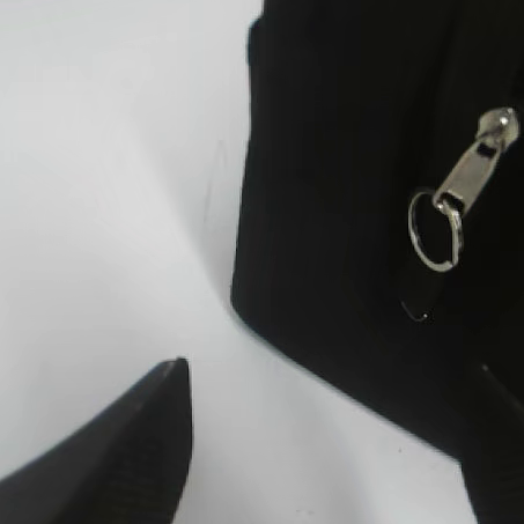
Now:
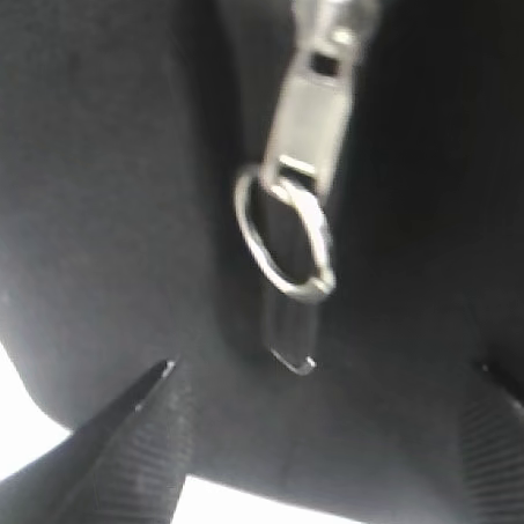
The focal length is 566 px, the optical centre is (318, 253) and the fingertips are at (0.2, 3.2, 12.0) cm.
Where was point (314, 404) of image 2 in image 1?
[410, 351]
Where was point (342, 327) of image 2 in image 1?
[443, 306]
